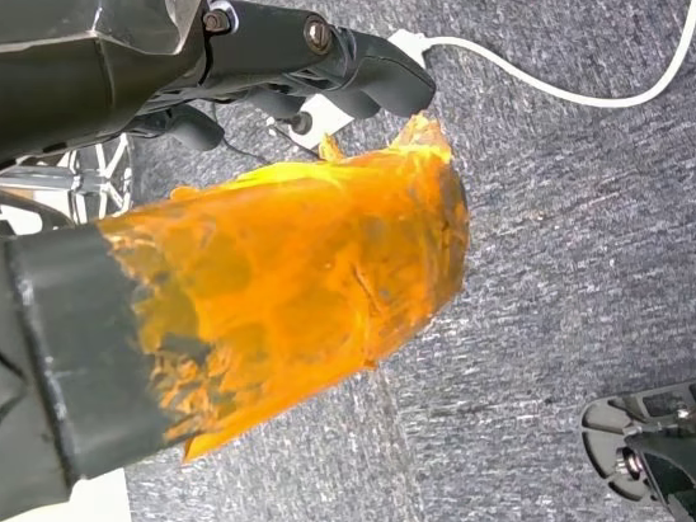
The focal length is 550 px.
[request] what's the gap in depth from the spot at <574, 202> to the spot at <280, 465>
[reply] Around 11.8 inches
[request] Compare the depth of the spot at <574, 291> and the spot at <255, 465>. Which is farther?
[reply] The spot at <255, 465>
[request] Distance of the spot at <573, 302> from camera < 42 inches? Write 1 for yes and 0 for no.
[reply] 1
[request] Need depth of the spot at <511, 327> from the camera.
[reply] Around 24.6 inches
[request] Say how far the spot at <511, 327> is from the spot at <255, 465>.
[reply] Around 20.3 inches
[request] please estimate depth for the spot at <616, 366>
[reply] Around 21.9 inches
